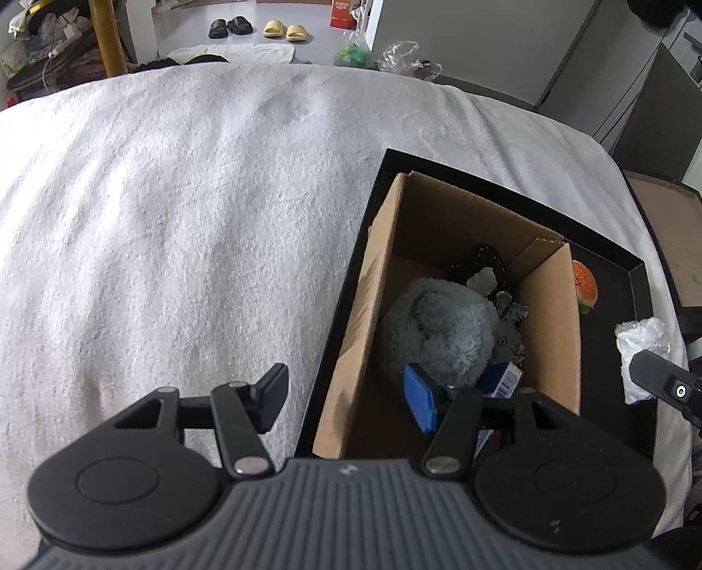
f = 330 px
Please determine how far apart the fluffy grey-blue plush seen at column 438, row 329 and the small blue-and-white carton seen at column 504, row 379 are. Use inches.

2.3 inches.

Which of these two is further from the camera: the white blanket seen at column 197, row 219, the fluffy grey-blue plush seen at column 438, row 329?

The white blanket.

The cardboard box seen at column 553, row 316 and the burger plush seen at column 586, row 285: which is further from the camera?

The burger plush.

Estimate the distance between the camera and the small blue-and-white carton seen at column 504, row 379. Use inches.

7.6 inches.

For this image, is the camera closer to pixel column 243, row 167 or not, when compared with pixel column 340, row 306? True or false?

False.

